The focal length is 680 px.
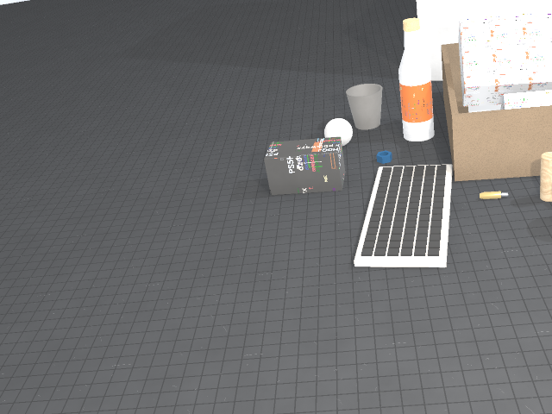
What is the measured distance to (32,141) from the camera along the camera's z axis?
1.702 meters

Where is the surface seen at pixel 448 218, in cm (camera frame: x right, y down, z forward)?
(26.8, 1.8, 105.4)

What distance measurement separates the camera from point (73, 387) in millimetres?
866

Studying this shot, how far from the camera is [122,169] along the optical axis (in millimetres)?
1455

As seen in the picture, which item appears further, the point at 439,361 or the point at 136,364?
the point at 136,364

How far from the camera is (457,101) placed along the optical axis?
147.4 centimetres

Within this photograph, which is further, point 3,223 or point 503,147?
point 3,223

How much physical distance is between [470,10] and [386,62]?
1.063 ft

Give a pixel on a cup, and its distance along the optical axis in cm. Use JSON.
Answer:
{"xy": [366, 105], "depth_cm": 139.3}

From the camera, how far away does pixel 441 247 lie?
982mm

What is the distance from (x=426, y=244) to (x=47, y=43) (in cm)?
213.8

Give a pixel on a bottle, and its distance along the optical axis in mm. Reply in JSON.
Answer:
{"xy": [415, 86], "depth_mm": 1282}

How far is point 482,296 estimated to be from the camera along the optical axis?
89.2cm

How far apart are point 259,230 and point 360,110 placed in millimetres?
412

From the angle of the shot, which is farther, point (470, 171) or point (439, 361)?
point (470, 171)

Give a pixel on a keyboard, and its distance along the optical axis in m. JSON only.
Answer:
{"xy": [407, 218], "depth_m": 1.059}

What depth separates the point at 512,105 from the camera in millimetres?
1169

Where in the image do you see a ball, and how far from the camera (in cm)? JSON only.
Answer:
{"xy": [339, 129], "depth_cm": 133.9}

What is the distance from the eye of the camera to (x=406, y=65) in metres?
1.274

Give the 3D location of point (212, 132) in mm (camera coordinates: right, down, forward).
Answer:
(-145, -171, 1558)

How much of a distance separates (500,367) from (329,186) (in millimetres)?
512
